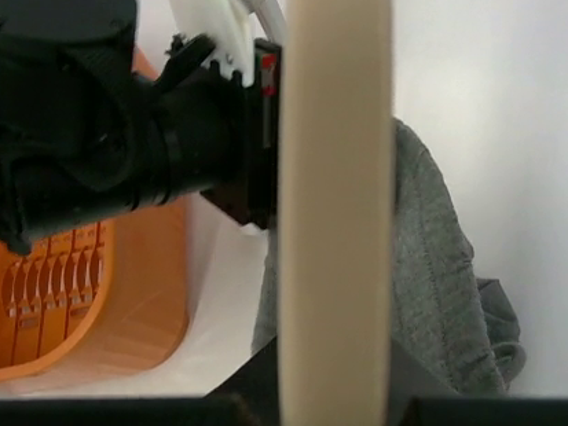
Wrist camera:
Q1. Figure out whether the point at (234,140) or the point at (363,199) is nearer the camera.
A1. The point at (363,199)

Q2. In this picture, how far from the camera is the point at (142,0)?
A2. 31.4 inches

Q3. Need the farther of the point at (30,155) and the point at (535,85) from the camera.
A3. The point at (535,85)

Q4. What's the distance to the point at (87,58) from the camera position?
A4. 7.4 inches

